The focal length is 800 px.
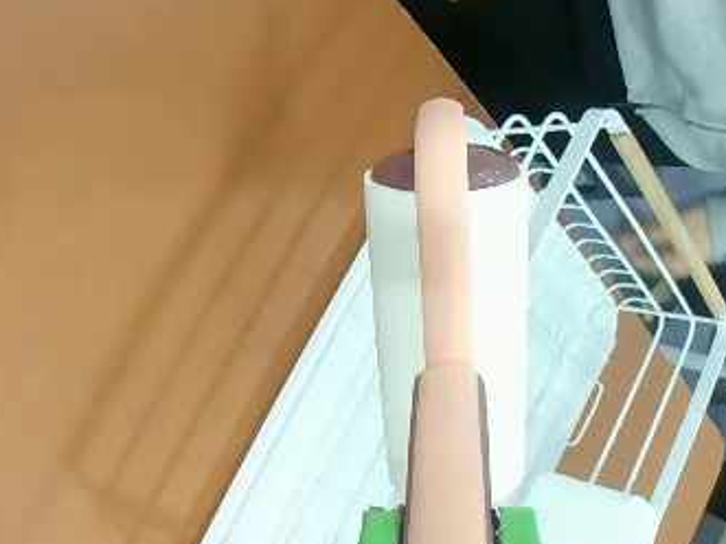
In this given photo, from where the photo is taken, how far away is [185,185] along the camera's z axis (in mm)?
458

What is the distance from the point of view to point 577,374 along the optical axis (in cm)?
72.7

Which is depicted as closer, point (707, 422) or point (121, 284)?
point (121, 284)

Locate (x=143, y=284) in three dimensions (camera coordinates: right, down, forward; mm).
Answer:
(-126, 6, 448)

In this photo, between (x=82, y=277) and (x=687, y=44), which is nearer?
(x=82, y=277)

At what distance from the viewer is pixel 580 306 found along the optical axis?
71.8 cm

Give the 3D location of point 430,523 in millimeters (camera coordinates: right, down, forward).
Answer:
(11, 44, 134)

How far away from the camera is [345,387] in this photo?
1.817 ft

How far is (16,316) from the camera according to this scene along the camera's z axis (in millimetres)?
399

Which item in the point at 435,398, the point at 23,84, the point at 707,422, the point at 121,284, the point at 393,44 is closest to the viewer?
the point at 435,398

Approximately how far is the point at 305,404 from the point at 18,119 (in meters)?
0.265

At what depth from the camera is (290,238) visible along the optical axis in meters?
0.511

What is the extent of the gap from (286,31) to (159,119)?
4.06 inches

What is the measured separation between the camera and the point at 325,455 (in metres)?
0.550

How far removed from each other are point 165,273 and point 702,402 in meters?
0.499

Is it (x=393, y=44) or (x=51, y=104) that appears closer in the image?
(x=51, y=104)

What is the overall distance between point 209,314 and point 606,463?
1.671 feet

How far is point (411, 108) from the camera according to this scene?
0.564 metres

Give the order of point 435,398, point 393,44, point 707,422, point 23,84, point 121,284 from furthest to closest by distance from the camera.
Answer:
point 707,422 → point 393,44 → point 121,284 → point 23,84 → point 435,398

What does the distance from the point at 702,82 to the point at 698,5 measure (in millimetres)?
61

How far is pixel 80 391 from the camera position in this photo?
0.427 m

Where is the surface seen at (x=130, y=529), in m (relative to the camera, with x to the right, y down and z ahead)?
(-0.144, 0.154, 0.455)

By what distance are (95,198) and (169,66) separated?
0.282 feet
